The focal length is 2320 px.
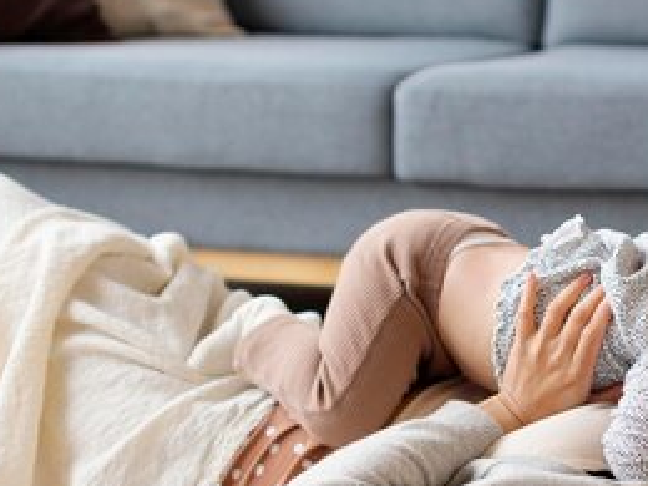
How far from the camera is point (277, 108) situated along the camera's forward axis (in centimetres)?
363

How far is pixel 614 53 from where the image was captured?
3818 millimetres

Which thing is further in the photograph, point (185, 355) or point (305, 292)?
point (305, 292)

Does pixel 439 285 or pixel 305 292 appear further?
pixel 305 292

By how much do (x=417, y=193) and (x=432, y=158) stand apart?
0.26 ft

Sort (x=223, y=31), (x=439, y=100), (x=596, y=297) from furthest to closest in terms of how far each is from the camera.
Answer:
(x=223, y=31), (x=439, y=100), (x=596, y=297)

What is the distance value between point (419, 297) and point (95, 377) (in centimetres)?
35

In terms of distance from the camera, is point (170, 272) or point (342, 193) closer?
point (170, 272)

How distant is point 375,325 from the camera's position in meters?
2.39

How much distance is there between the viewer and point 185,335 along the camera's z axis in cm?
257

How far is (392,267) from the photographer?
2429mm

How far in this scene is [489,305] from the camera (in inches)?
93.0

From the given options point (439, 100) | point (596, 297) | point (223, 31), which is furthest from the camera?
point (223, 31)

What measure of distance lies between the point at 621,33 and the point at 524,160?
2.17 feet

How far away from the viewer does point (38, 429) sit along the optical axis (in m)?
2.45

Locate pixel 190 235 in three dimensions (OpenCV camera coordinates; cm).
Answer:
(-21, -1, 376)

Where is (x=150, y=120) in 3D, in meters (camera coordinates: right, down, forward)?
(-0.27, -0.19, 3.71)

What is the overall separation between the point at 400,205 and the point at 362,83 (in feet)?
0.64

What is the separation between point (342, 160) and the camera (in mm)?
3595

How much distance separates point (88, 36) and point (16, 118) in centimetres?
31

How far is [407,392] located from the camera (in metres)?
2.45

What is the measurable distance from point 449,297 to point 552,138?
3.49ft

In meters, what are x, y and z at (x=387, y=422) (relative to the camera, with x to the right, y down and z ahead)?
(0.07, 0.19, 2.41)
